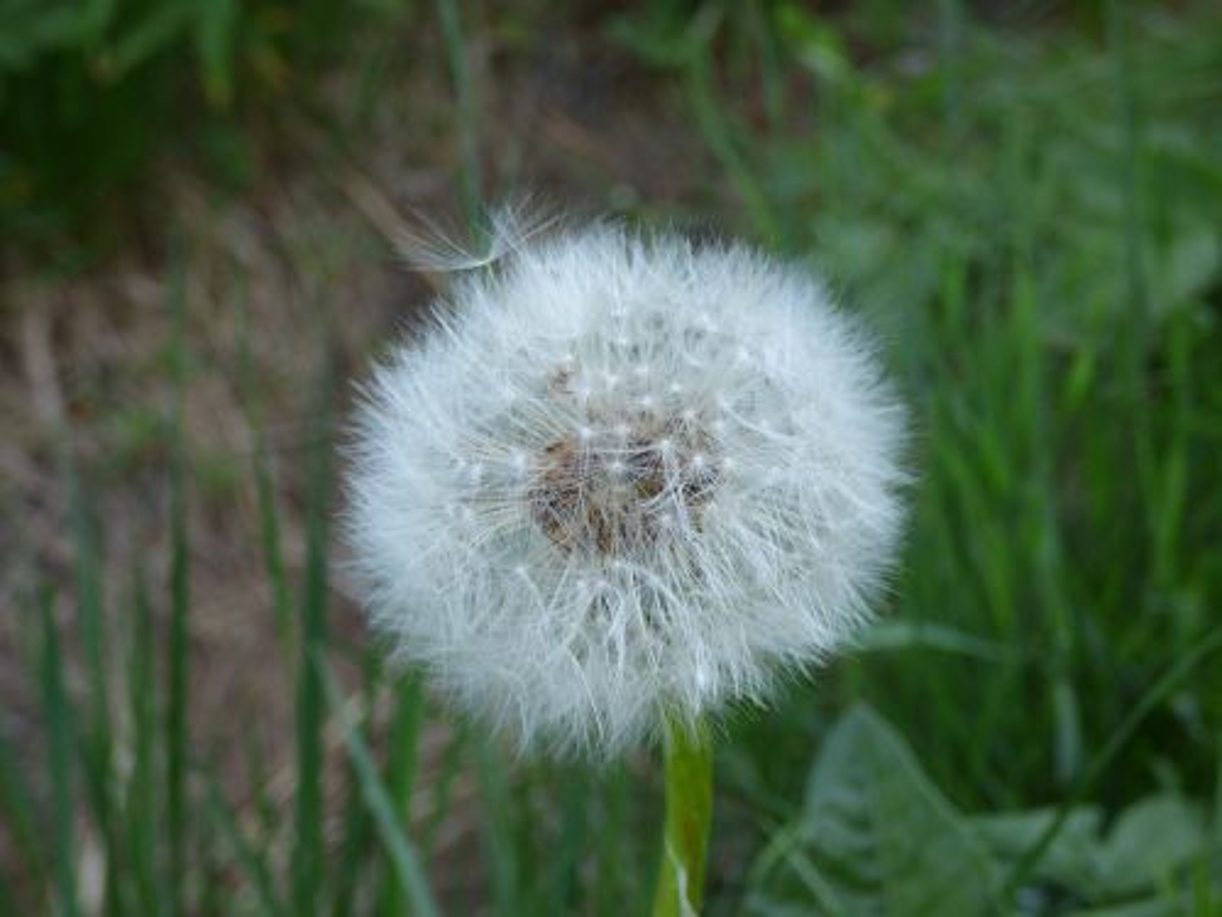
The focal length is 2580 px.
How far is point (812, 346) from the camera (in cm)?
22.4
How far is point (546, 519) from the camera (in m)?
0.207
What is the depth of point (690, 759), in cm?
19.5
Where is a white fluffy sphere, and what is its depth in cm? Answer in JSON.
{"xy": [621, 485], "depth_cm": 20.4}
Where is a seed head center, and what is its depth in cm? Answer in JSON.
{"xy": [624, 485], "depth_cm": 20.4}
